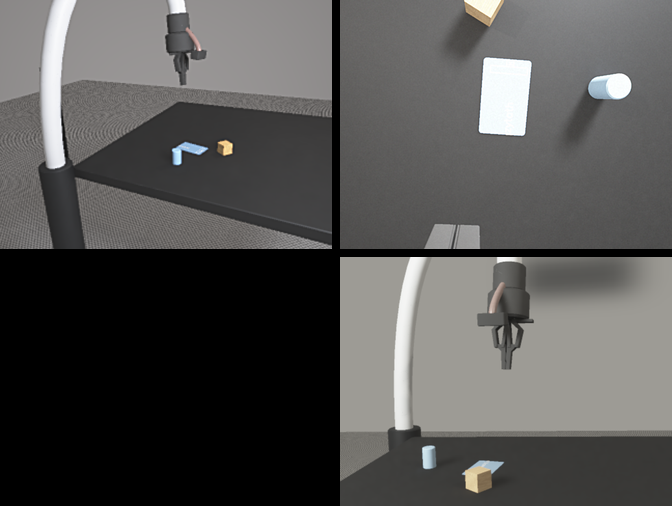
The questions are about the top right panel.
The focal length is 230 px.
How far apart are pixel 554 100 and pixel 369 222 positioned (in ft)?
0.878

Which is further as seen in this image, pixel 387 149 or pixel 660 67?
pixel 660 67

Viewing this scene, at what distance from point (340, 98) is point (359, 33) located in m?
0.076

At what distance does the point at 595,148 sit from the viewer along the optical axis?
0.288 metres

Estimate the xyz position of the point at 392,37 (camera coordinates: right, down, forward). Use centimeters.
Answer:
(-12.5, -9.6, 24.6)

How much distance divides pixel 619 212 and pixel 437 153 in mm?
238

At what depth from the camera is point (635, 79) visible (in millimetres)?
283

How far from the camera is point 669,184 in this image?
30.5 centimetres

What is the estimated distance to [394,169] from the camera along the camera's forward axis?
0.264 meters

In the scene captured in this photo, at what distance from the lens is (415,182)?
269 mm

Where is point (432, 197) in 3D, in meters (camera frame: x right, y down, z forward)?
(-0.090, 0.089, 0.273)

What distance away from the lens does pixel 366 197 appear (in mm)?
264

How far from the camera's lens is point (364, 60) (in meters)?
0.245

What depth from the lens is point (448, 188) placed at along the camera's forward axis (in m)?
0.274

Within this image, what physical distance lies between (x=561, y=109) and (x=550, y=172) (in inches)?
3.00

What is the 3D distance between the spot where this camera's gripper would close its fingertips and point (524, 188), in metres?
0.207

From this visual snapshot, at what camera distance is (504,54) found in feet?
0.861

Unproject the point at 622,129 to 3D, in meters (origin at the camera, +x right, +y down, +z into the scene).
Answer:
(0.138, 0.006, 0.289)

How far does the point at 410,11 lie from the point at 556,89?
18.5 centimetres

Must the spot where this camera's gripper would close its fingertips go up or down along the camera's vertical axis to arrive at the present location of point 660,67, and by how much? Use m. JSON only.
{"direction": "up", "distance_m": 0.109}

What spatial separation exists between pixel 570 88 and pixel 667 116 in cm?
12.2

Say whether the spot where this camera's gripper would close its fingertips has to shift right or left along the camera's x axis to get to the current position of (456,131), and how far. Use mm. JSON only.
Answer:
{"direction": "left", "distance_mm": 40}

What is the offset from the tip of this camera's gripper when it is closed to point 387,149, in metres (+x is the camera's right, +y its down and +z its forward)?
(-0.121, -0.014, 0.175)
